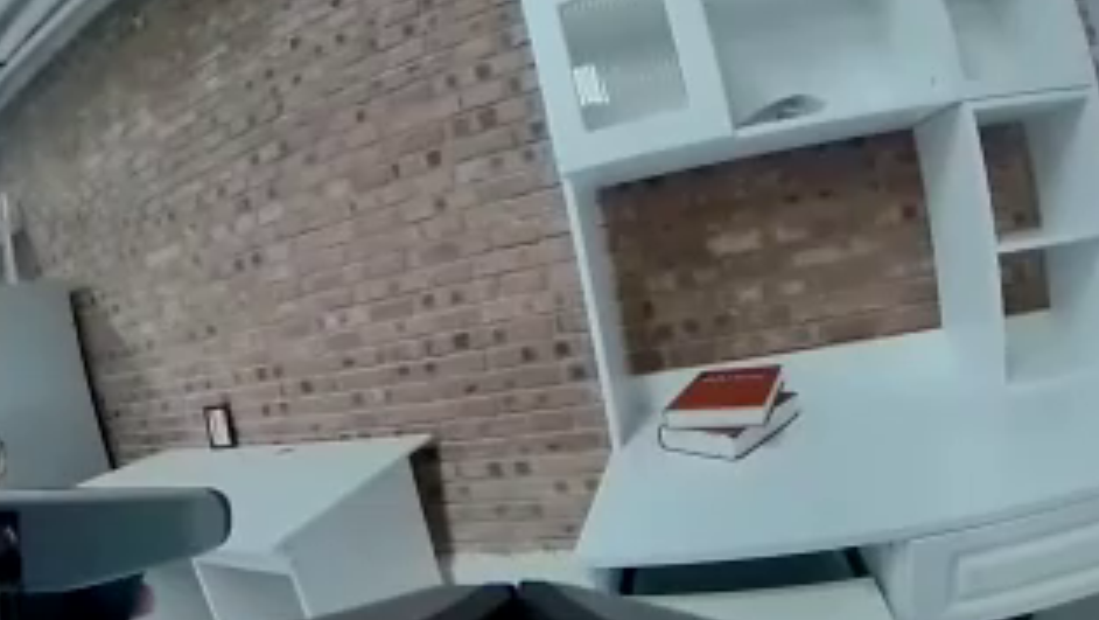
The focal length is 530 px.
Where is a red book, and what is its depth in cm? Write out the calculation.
Location: (733, 397)
Edge pixels: (677, 397), (775, 397)
Apparent size = 775 - 677 = 98 px
Physical size ≈ 16.6 cm
Distance = focal length × physical size / apparent size = 530 × 16.6 / 98 = 89.8 cm
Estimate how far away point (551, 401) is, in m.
1.295
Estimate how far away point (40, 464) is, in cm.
155.4
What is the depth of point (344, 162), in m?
1.372
